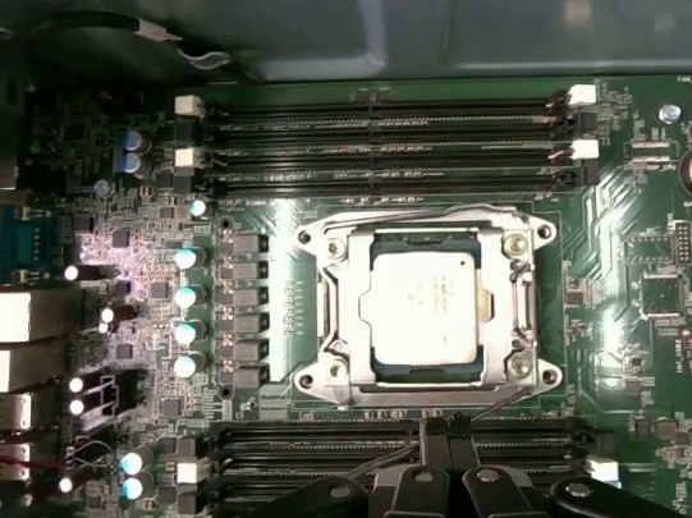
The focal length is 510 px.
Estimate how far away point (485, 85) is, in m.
0.202
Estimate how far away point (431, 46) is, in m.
0.178
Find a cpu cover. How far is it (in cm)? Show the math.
Location: (518, 282)
Edges: (421, 211), (421, 408)
Span in pixels = 408 - 211 = 197 px
Real span ~ 7.6 cm
Distance from the camera = focal length * real span / span in pixels = 510 * 7.6 / 197 = 19.7 cm
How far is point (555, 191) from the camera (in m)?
0.200
